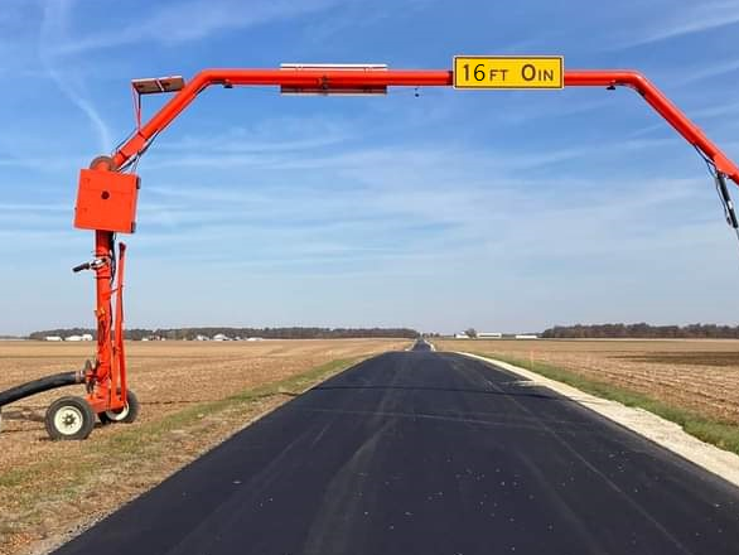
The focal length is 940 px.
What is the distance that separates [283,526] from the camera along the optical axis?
29.9 ft

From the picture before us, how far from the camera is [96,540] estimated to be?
867 centimetres

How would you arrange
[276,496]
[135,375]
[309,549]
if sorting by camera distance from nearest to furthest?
1. [309,549]
2. [276,496]
3. [135,375]

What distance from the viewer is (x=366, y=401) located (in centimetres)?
2438

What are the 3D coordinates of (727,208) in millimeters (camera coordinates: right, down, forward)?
(7117, -1360, 18852)

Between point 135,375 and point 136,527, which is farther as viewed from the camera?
point 135,375

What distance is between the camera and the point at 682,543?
8.64 m

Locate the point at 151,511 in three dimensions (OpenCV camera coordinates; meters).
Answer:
(-2.33, 2.51, 10.03)

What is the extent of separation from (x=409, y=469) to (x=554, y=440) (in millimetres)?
4451

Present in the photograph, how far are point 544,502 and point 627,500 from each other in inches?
39.7

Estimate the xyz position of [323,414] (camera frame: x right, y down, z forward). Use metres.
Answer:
(-1.03, 3.06, 20.93)

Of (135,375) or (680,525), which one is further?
(135,375)

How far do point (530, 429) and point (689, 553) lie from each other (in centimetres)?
998

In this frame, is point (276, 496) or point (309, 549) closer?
point (309, 549)

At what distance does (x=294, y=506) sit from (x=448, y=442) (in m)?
6.26

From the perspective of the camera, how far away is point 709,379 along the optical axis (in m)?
43.1

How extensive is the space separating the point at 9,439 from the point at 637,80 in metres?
14.1

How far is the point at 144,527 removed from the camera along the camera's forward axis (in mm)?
9200

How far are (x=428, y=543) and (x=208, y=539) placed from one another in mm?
2013

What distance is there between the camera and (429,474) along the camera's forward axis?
12431mm

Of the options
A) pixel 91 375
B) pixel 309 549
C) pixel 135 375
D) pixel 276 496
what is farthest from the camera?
pixel 135 375

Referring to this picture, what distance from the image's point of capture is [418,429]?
17954 millimetres

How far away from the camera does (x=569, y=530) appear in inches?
360
